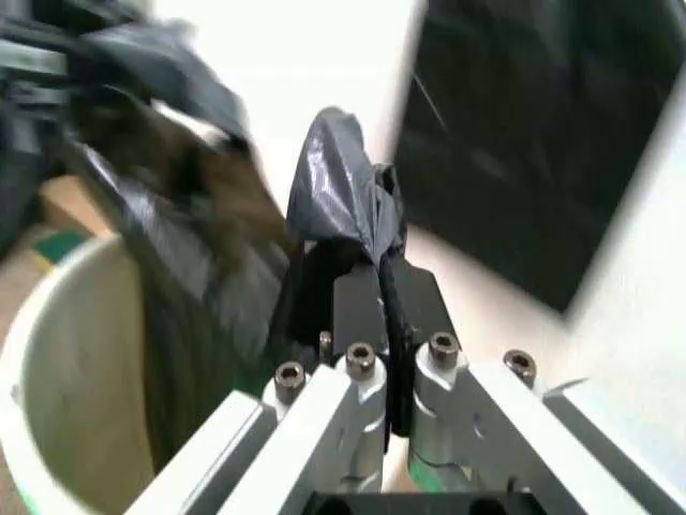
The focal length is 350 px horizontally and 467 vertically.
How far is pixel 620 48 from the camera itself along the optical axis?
376 mm

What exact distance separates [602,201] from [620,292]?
0.360 ft

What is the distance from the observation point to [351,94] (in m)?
0.577

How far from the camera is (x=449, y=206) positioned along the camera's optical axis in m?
0.516

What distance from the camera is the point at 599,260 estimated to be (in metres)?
0.434

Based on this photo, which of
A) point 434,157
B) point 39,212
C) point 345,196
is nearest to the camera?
point 345,196

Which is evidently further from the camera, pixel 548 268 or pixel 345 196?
pixel 548 268

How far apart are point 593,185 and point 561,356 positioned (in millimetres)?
203

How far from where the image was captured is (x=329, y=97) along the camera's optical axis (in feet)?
1.956

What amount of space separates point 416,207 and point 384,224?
0.420 meters

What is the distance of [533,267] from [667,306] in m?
0.157

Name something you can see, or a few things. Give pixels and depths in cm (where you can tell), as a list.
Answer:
- white bin wall [47,353]
- bag [341,189]: 13.6 cm

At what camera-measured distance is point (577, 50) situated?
1.299 ft

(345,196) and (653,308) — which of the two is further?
(653,308)

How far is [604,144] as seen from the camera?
403mm

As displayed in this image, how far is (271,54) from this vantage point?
0.631 m

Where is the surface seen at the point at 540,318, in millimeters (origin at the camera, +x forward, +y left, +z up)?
(515, -296, -65)

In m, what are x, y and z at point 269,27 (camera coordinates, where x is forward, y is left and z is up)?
(0.619, 0.127, 0.309)
